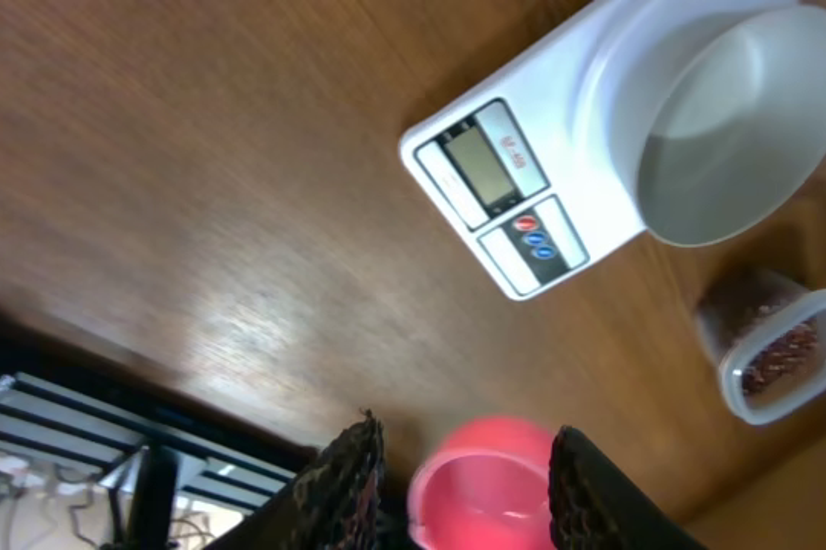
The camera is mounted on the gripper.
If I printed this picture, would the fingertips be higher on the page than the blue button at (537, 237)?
no
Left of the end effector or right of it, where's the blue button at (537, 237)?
right
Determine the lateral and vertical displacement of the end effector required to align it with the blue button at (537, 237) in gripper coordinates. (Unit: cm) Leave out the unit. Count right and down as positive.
4.1, 4.7
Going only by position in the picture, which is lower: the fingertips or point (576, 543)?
point (576, 543)
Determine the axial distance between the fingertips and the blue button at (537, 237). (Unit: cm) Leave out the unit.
23.0
